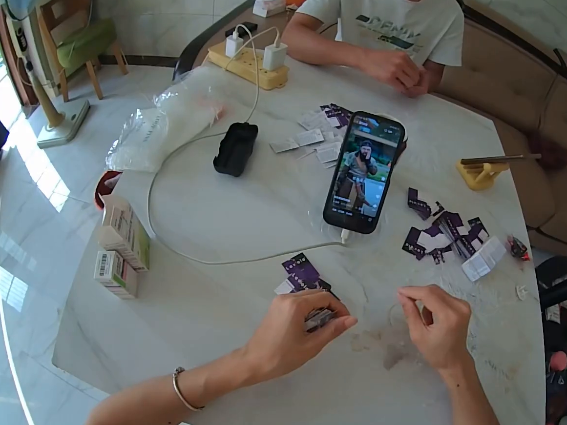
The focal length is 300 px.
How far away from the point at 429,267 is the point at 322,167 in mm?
245

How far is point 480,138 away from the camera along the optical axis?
62.5 centimetres

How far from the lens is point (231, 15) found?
1.299 metres

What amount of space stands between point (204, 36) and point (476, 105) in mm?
1384

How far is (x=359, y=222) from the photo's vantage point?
1.387 ft

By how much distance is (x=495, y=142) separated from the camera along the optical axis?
633mm

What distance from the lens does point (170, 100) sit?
1.685 feet

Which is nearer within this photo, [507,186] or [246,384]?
[246,384]

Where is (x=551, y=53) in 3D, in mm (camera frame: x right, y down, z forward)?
(1618, -1099, 1123)

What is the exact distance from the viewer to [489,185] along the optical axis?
0.531m

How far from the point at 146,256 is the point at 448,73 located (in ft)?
4.762

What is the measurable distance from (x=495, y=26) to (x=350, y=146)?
1735 mm

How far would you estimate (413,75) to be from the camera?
0.563m

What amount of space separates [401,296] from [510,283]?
0.285 metres

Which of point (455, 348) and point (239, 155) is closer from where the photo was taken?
point (455, 348)

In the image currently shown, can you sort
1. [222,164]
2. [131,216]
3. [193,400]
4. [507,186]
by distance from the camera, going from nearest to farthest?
1. [193,400]
2. [131,216]
3. [222,164]
4. [507,186]

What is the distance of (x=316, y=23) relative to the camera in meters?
0.676

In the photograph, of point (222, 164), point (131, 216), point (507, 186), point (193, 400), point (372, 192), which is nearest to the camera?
point (193, 400)

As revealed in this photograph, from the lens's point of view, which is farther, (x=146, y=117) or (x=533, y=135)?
(x=533, y=135)

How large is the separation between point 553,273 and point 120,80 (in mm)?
3637

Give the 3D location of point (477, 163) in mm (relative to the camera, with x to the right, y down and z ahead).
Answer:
(402, -111, 532)

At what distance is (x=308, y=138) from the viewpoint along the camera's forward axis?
0.539 m

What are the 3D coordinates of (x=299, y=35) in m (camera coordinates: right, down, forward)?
(0.019, -0.452, 0.671)
